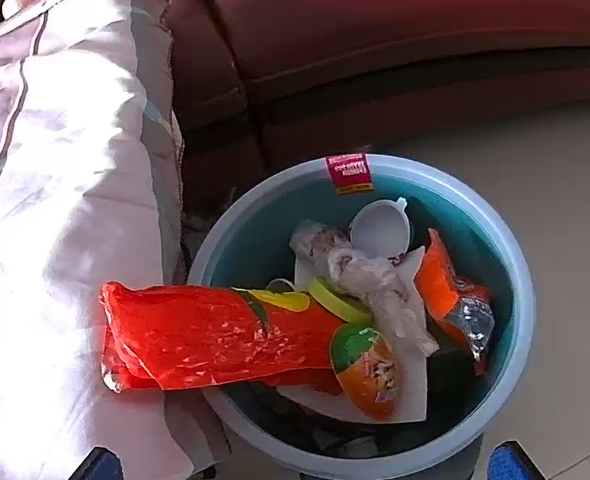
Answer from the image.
Input: Can you tell me whether the point at <229, 31> or the point at <161, 47> is closer to the camera?
Output: The point at <161, 47>, I think.
Input: Can you tell me whether the point at <414, 200> or the point at <390, 53> is closer to the camera?
Output: The point at <414, 200>, I think.
Input: Can you tell me whether the point at <213, 6> or the point at <72, 401> is closer to the camera?
Output: The point at <72, 401>, I think.
Input: how far is the point at <229, 31> from the point at <31, 423> in real life
Output: The distance is about 0.54 m.
Input: How far is the point at <414, 200> to the point at <390, 53>?
Output: Approximately 0.38 m.
Input: What depth would a depth sensor at the camera report for the point at <31, 423>?
Output: 0.20 m from the camera.
